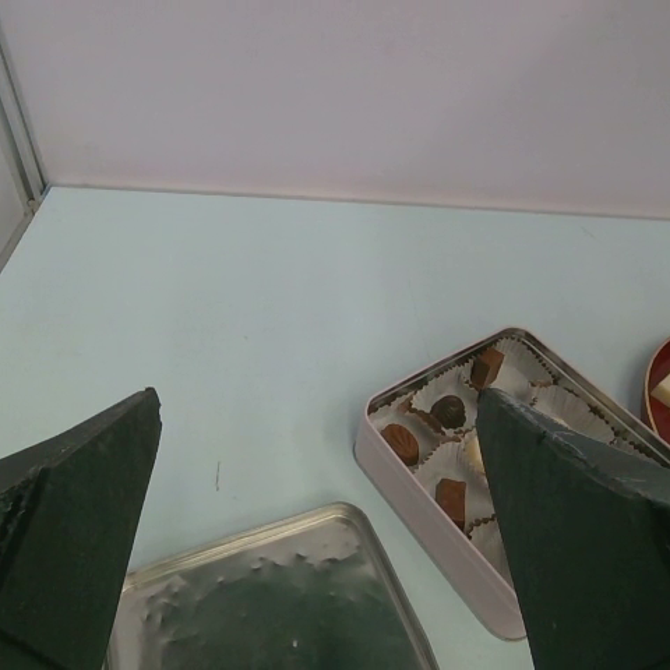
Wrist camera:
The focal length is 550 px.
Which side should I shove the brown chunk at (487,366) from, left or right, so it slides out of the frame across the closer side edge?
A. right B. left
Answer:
B
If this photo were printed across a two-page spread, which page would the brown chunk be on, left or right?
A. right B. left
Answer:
A
